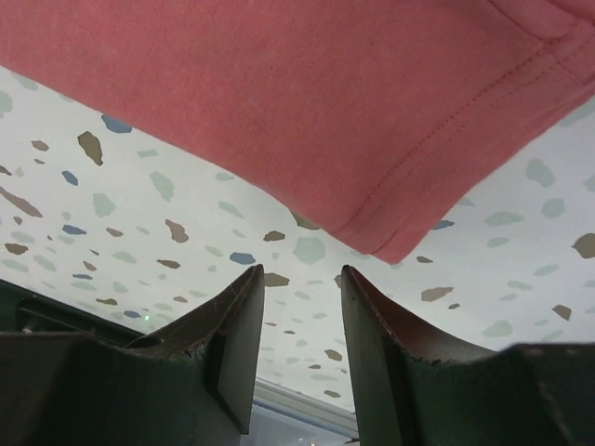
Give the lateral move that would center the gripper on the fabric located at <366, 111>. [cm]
2.5 centimeters right.
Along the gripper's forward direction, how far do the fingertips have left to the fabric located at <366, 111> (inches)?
~1.6 inches.
